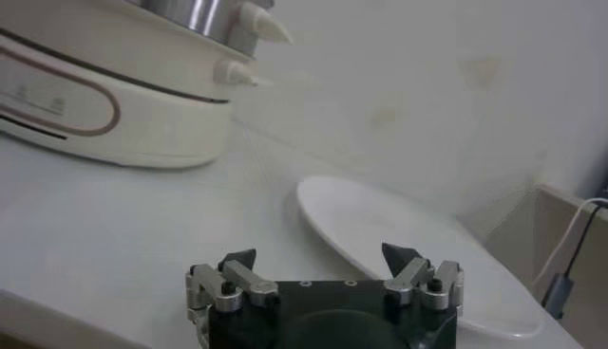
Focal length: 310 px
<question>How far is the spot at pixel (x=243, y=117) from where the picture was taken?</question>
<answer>0.717 metres</answer>
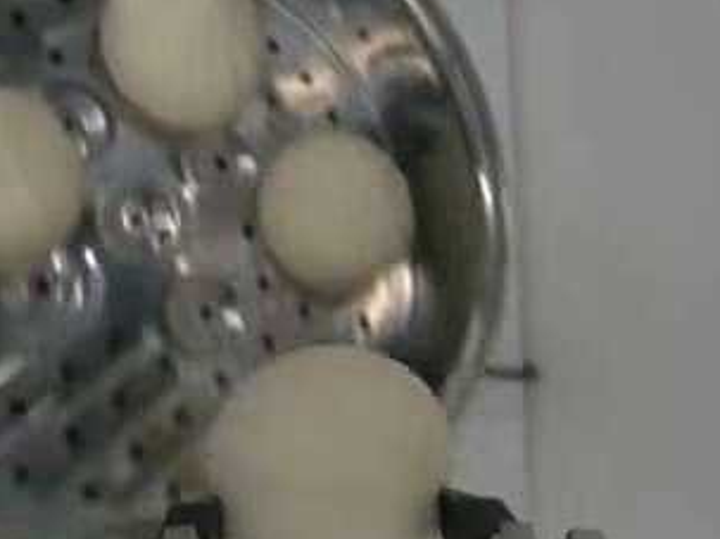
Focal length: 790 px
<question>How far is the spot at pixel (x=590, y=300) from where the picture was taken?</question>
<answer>0.581 metres</answer>
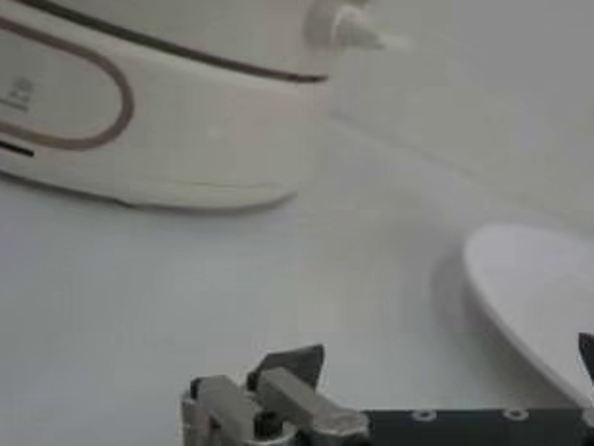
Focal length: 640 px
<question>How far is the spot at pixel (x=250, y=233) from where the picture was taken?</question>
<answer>0.388 metres</answer>
